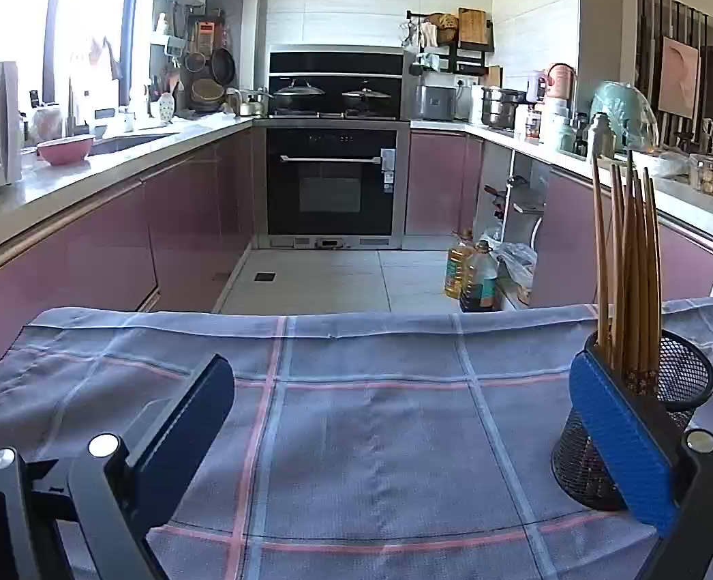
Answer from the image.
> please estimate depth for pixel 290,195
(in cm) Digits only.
237.7
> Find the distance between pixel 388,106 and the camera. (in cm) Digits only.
239.3
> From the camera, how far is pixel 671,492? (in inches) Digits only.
2.3
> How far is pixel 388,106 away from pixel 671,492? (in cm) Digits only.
261.1
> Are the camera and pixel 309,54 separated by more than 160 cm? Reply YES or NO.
YES.
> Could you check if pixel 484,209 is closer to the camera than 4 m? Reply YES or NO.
YES.
